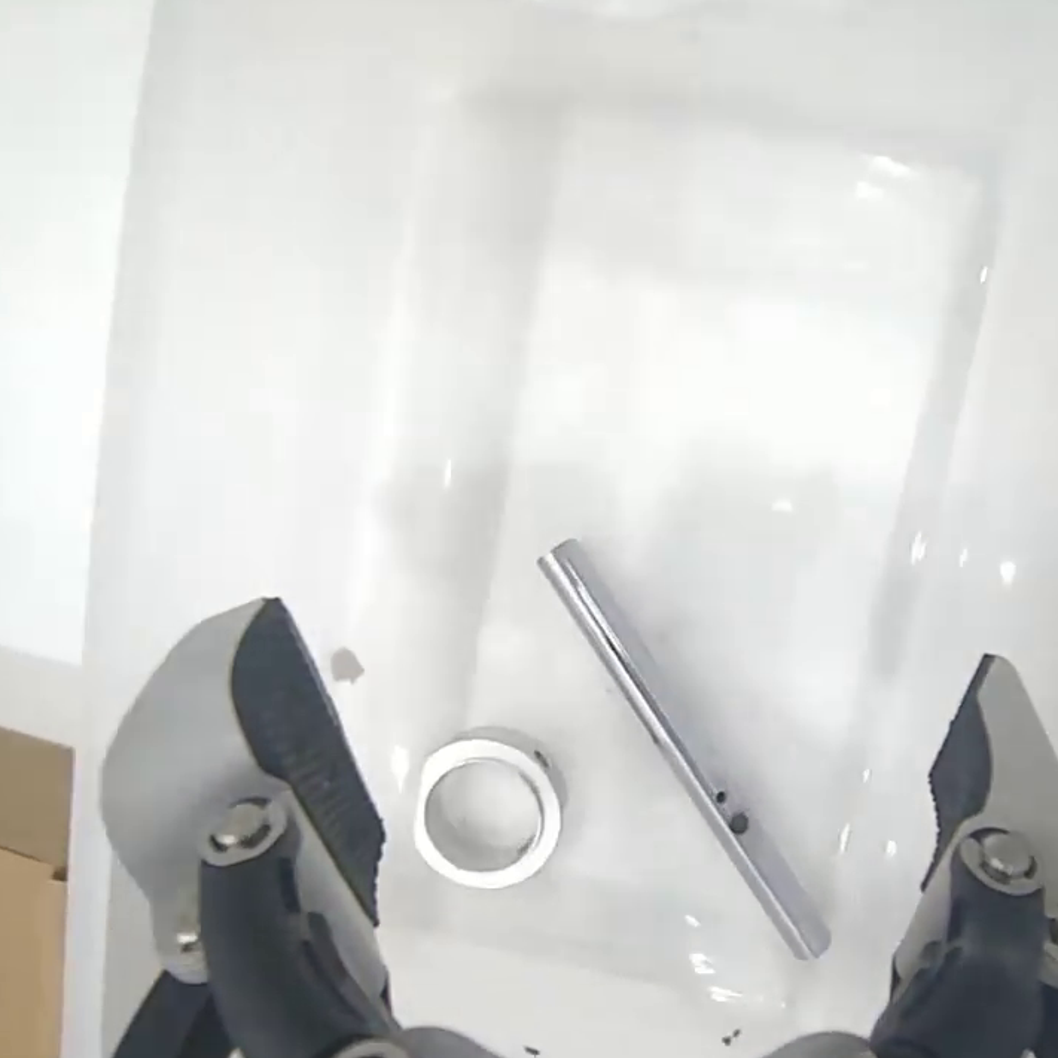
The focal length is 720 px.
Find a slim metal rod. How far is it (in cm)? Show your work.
Position in the image: (767, 874)
Edge pixels: (554, 548), (819, 953)
Apparent size = √((819 − 554)² + (953 − 548)²) = 484 px
True size ≈ 15.2 cm
Depth = focal length × true size / apparent size = 720 × 15.2 / 484 = 22.6 cm
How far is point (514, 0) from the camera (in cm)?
19.7
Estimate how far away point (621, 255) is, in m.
0.207
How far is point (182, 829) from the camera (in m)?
0.091
